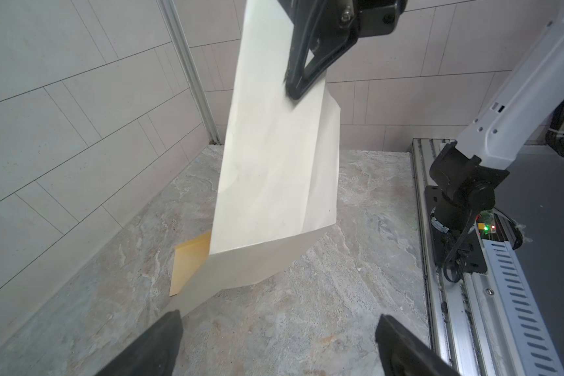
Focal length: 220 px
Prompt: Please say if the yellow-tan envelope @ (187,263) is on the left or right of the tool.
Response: Left

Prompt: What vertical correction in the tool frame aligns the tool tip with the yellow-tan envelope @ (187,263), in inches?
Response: Down by 9.8 in

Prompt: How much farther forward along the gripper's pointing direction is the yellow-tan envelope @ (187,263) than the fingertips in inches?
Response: 12.2 in

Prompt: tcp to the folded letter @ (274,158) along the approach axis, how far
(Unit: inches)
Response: 3.0 in

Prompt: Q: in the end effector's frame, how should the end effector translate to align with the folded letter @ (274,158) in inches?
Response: Left by 0.1 in; up by 1.7 in

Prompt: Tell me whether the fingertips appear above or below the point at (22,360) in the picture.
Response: Above

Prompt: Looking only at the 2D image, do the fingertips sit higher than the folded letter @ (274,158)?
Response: No

